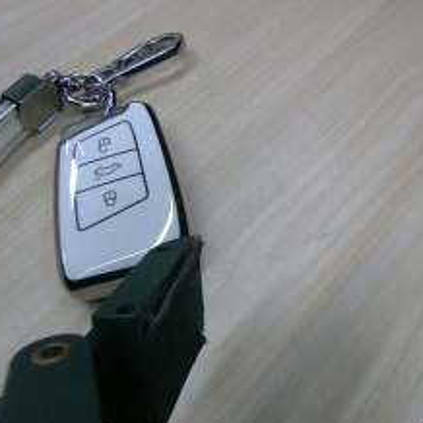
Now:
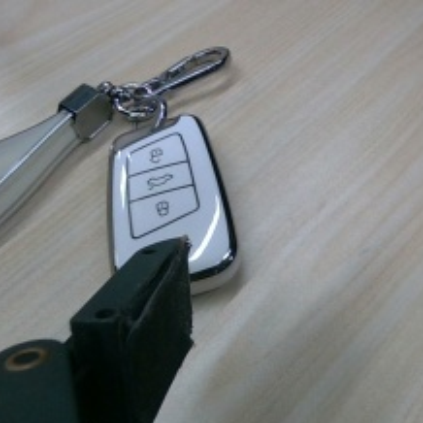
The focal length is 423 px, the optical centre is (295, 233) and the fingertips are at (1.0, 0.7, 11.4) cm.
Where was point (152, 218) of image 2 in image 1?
[99, 208]
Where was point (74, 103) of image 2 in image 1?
[18, 94]
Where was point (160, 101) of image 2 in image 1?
[108, 89]
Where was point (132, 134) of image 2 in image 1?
[81, 124]
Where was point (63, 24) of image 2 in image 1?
[9, 14]
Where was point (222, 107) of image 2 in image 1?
[177, 94]
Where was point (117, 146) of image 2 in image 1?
[64, 136]
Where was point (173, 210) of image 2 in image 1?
[121, 200]
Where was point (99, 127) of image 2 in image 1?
[49, 118]
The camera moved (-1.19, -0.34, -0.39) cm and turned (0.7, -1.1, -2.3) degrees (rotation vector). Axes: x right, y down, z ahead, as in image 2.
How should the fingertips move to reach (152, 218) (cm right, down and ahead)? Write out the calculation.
Same point in image 1: (99, 208)
Lens distortion: small
With the camera's turn undone = (99, 208) rotated by (-0.7, 1.1, 2.3) degrees = (110, 206)
Disparity in x = 110 - 152 = -42 px
Pixels from centre = 110 - 295 = -185 px
Depth = (focal length * move right - pixels from centre * move ahead) / disparity = (423 * (-1.19) - (-185) * (-0.39)) / (-42) = (-503.37 - 72.15) / (-42) = -575.52 / (-42) = 13.7 cm
Right of the camera = (x - centre x) * depth / focal length = (152 - 295) * 13.7 / 423 = -4.6 cm
Down from the camera = (y - centre y) * depth / focal length = (218 - 233) * 13.7 / 423 = -0.5 cm
From the fingertips = (right, down, depth) - fingertips = (-4.6, -0.5, 13.7) - (1.0, 0.7, 11.4) = (-5.6, -1.2, 2.3) cm
Between the fingers? no
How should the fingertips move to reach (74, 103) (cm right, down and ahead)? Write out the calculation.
Same point in image 1: (18, 94)
Lens distortion: small
With the camera's turn undone = (18, 94) rotated by (-0.7, 1.1, 2.3) degrees = (36, 91)
Disparity in x = 36 - 74 = -38 px
Pixels from centre = 36 - 295 = -259 px
Depth = (focal length * move right - pixels from centre * move ahead) / disparity = (423 * (-1.19) - (-259) * (-0.39)) / (-38) = (-503.37 - 101.01) / (-38) = -604.38 / (-38) = 15.9 cm
Right of the camera = (x - centre x) * depth / focal length = (74 - 295) * 15.9 / 423 = -8.3 cm
Down from the camera = (y - centre y) * depth / focal length = (103 - 233) * 15.9 / 423 = -4.9 cm
From the fingertips = (right, down, depth) - fingertips = (-8.3, -4.9, 15.9) - (1.0, 0.7, 11.4) = (-9.3, -5.6, 4.5) cm
Between the fingers? no
